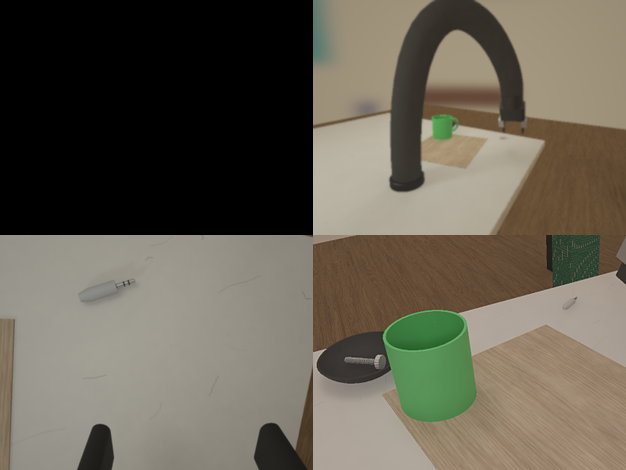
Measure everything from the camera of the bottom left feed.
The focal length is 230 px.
> Point (98,265) closer than 94 millimetres to the lens? (Y/N)
N.
> Can you tell how far point (126,375) is from the camera? Tell me briefly.
I'd say 168 millimetres.
> how far away is point (287,344) from the camera in this shot
Tell me briefly.
Looks like 173 millimetres.
> Range to the plug at (102,290)? Tell me briefly.
Close to 159 millimetres.
> Say the depth of point (205,442). Tell me briefly.
It's 169 millimetres away.
> What's the distance to point (215,294) from the camera position? Tell me briefly.
Close to 172 millimetres.
> Is it more than 130 millimetres from the camera to point (280,283)? (Y/N)
Y.
> i need the depth for point (31,302)
Tell me briefly.
Roughly 166 millimetres.
